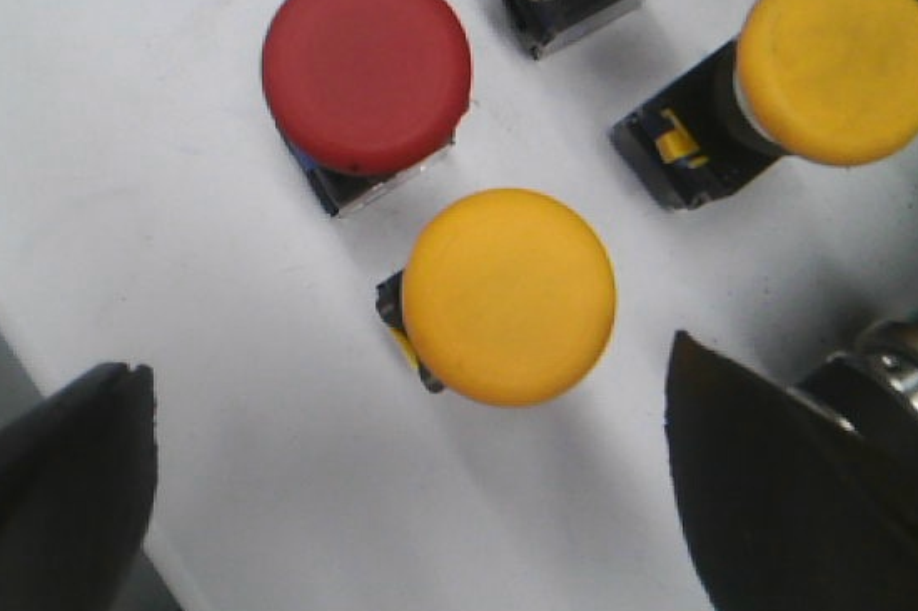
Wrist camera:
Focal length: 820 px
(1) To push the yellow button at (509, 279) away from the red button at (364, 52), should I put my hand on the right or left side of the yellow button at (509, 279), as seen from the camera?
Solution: left
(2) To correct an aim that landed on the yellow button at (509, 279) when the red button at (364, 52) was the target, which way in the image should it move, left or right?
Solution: left
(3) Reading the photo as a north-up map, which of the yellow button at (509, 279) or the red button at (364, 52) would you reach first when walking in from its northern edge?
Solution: the red button
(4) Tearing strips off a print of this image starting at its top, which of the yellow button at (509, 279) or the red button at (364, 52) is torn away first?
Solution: the red button
